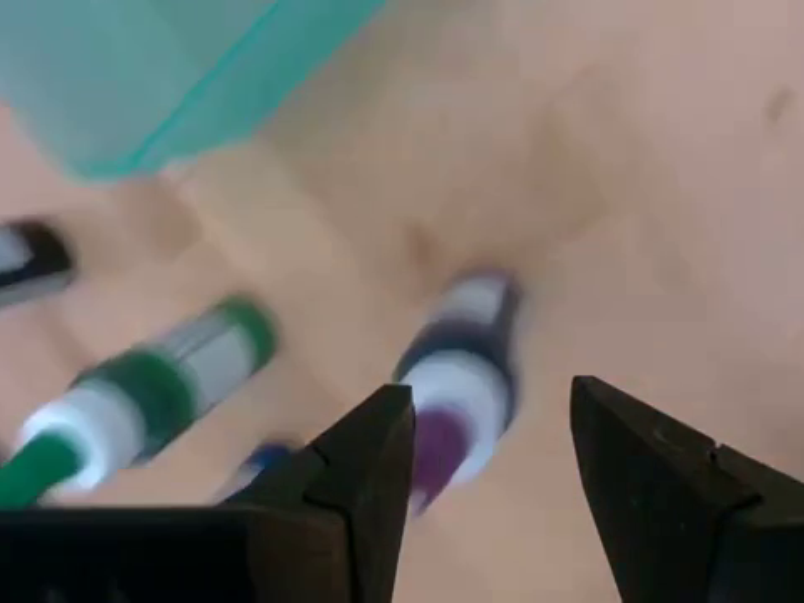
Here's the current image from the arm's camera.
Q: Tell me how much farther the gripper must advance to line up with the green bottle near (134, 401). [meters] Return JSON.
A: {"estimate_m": 0.043}
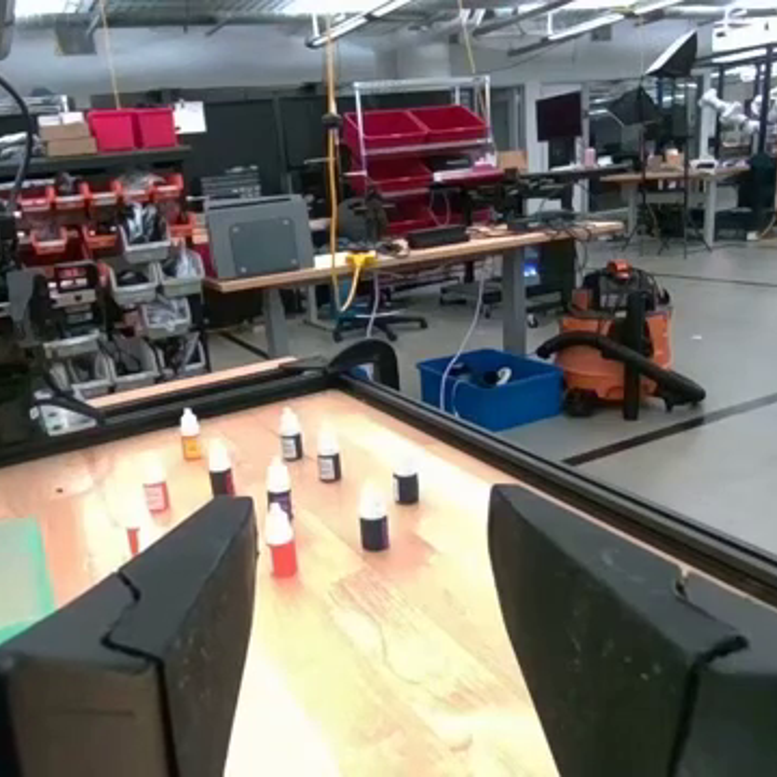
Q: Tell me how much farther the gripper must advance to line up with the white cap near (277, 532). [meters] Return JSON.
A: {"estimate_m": 0.295}
